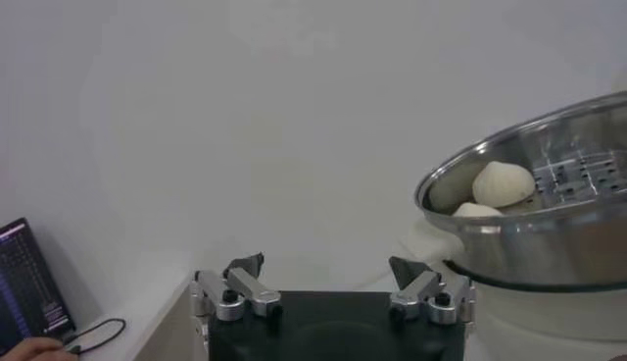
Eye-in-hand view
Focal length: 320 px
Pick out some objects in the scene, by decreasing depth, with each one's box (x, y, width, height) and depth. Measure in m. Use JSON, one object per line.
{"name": "black laptop", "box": [0, 219, 75, 137], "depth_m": 0.647}
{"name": "white steamed bun", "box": [472, 161, 63, 47], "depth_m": 0.434}
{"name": "white steamed bun", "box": [453, 202, 50, 15], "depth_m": 0.362}
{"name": "metal steamer pot", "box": [415, 92, 212, 200], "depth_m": 0.241}

